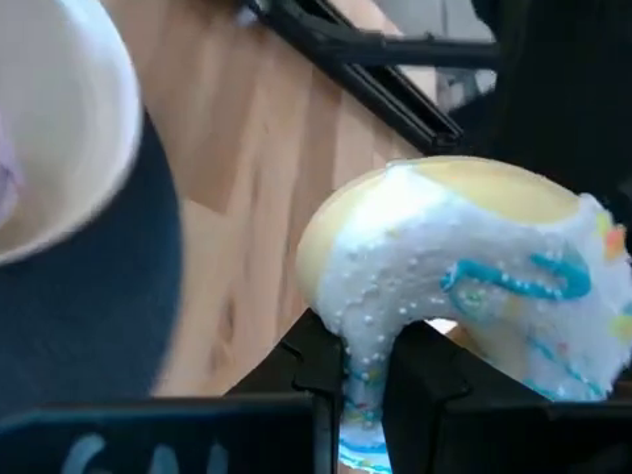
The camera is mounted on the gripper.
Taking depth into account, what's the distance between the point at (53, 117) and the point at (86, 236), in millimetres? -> 68
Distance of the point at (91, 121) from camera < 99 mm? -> no
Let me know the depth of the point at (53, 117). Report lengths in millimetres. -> 238
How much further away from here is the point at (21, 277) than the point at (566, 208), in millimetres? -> 134
